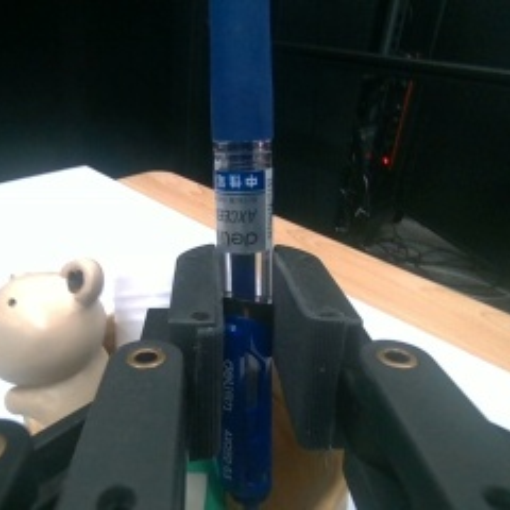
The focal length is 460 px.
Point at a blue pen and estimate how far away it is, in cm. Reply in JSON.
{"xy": [243, 73], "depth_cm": 8.3}
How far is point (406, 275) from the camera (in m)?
0.350
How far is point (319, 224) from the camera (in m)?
1.454
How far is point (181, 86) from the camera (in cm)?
128.6
